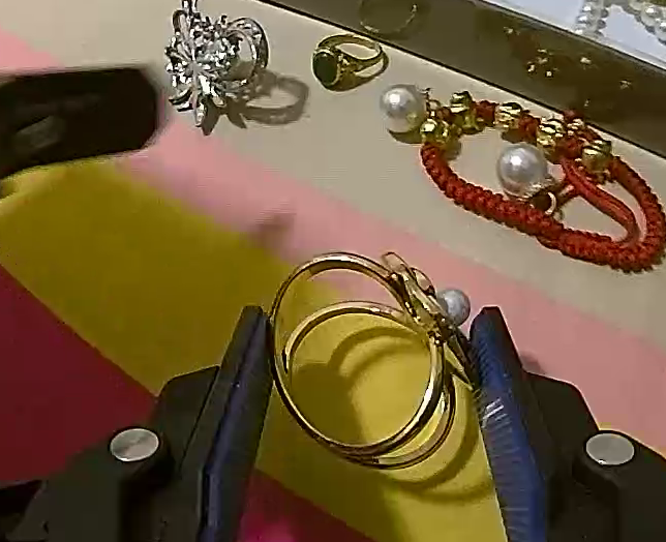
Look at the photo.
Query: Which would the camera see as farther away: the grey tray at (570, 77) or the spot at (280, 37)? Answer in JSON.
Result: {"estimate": "spot at (280, 37)"}
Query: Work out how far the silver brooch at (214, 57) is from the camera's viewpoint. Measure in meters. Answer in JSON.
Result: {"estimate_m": 0.184}
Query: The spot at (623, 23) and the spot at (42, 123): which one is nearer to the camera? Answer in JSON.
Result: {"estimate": "spot at (42, 123)"}
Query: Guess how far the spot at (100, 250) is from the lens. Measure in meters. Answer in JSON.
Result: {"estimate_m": 0.166}
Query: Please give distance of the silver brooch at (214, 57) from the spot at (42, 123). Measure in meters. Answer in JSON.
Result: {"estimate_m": 0.088}
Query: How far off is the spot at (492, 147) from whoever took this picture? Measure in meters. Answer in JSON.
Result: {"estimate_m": 0.168}
